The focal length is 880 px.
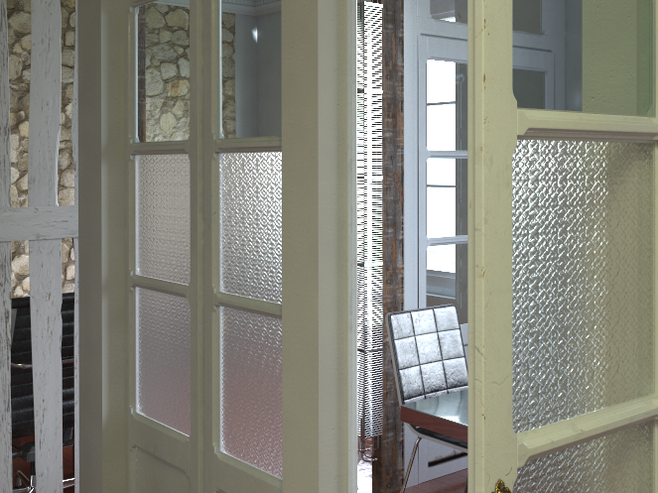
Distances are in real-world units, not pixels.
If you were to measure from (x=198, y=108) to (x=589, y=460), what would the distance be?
1579mm

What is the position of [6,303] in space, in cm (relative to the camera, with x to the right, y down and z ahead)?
(-114, 20, 308)

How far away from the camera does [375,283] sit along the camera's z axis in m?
4.10

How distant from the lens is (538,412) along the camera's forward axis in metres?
1.22

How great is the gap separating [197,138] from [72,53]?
4.03 metres

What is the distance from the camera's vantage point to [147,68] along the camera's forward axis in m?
2.75

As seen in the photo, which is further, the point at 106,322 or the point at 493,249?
the point at 106,322

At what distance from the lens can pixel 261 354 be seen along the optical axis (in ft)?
7.71

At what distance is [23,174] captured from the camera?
19.6ft

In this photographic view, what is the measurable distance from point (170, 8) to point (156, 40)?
12cm

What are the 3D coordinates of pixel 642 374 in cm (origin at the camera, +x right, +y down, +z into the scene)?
(48, 19, 139)

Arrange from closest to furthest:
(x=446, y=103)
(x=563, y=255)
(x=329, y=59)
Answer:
(x=563, y=255) < (x=329, y=59) < (x=446, y=103)

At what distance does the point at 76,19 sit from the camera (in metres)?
3.16

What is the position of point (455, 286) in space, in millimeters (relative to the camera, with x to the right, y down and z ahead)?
(633, 196, 4482)

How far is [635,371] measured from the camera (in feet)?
4.52

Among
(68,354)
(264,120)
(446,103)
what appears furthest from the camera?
(446,103)

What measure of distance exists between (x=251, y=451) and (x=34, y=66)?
160 centimetres

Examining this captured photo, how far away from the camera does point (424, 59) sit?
13.8 feet

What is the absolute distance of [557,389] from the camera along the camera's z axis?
1.25 metres

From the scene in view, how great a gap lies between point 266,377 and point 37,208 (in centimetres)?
127

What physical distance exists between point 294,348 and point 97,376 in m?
1.08

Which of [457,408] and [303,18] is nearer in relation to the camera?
[303,18]

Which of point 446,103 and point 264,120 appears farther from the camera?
point 446,103
